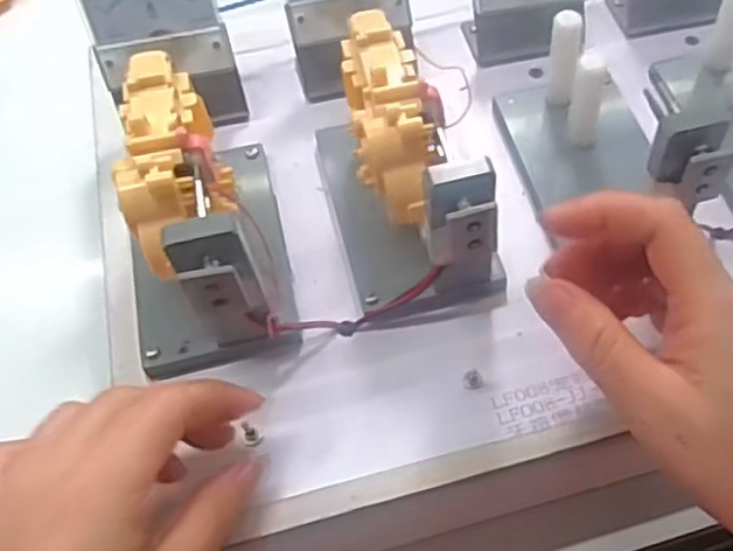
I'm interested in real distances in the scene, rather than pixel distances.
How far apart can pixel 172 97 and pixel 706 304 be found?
0.232 meters

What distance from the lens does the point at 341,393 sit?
0.335 metres

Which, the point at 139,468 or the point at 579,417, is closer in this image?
the point at 139,468

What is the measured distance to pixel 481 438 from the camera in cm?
31.3

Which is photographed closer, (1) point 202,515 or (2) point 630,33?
(1) point 202,515

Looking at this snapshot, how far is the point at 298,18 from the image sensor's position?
0.409 metres

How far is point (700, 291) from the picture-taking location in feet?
0.820

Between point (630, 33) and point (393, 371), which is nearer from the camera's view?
point (393, 371)

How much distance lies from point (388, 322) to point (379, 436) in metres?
0.055

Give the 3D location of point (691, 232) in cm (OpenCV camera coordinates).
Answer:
(11.5, -1.5, 25.3)

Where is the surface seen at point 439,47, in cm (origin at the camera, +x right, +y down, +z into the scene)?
(4.6, -13.5, 46.0)

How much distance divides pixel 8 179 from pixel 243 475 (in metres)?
0.373

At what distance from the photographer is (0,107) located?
584 mm

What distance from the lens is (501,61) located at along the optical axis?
43.1cm

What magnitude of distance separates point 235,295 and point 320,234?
10.2 centimetres

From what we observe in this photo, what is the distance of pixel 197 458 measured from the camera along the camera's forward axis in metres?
0.309

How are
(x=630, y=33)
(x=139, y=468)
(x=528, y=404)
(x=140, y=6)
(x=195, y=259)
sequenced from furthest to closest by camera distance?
1. (x=630, y=33)
2. (x=140, y=6)
3. (x=528, y=404)
4. (x=195, y=259)
5. (x=139, y=468)

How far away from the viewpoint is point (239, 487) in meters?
0.288

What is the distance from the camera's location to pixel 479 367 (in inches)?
13.14

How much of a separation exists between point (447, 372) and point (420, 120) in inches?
4.33

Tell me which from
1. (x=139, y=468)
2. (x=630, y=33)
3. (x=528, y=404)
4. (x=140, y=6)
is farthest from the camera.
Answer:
(x=630, y=33)

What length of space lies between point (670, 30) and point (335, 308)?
273 mm

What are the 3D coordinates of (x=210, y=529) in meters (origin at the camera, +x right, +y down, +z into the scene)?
(-0.054, 0.092, 0.273)
